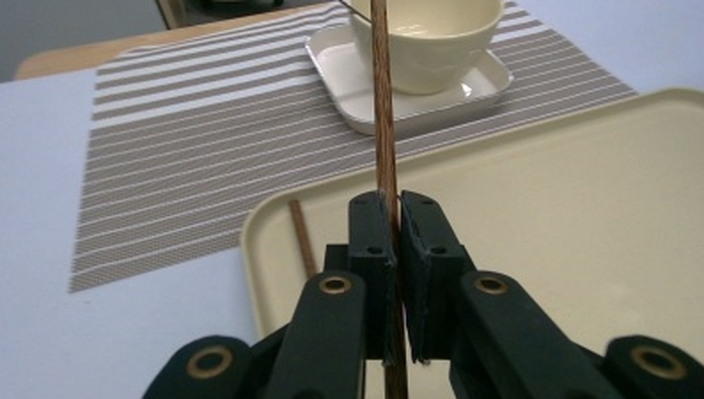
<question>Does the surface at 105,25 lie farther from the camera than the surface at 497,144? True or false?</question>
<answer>true</answer>
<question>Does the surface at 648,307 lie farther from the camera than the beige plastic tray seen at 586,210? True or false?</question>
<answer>false</answer>
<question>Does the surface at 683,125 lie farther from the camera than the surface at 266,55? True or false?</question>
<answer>false</answer>
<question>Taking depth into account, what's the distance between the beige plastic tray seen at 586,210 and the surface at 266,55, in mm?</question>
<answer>roughly 304 mm</answer>
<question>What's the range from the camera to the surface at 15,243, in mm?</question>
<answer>243 mm.</answer>
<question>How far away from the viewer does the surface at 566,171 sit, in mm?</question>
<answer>I'd say 269 mm.</answer>
